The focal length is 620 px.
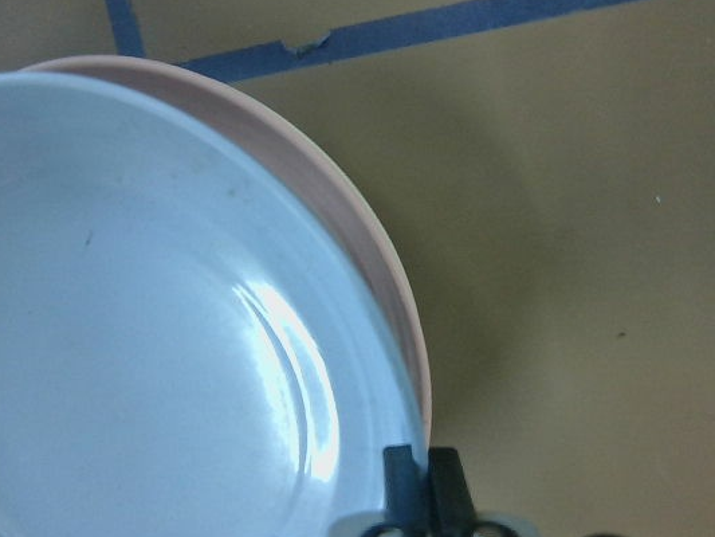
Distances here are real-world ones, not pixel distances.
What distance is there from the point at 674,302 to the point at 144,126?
0.562ft

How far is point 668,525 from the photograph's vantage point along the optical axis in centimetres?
21.8

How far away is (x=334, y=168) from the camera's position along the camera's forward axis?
196mm

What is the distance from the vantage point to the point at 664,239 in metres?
0.19

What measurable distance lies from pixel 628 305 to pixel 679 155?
0.05 metres

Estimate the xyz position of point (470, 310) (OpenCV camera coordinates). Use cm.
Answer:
(3.9, 1.5, 21.3)

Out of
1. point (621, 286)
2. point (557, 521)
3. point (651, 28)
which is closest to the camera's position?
point (651, 28)

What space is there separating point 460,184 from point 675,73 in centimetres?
7.2

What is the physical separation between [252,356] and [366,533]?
9.2 centimetres

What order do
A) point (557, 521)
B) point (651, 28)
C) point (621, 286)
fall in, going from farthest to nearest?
point (557, 521), point (621, 286), point (651, 28)

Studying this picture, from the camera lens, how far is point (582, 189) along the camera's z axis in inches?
7.70

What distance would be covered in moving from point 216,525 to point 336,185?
0.12m

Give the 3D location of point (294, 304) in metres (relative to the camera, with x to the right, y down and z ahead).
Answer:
(-0.019, 0.011, 0.190)

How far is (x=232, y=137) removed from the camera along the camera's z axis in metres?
0.18

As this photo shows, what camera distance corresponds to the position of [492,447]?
0.734 feet

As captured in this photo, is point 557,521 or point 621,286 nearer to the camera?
point 621,286

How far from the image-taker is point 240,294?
0.20m

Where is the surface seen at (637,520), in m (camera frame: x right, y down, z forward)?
(0.100, 0.090, 0.220)

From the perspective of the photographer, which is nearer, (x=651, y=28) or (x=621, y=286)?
(x=651, y=28)

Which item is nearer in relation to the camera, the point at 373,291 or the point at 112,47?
the point at 373,291

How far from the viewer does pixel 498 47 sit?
0.625 feet

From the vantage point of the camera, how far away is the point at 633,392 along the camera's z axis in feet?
0.68

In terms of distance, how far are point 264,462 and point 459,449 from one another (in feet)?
0.23
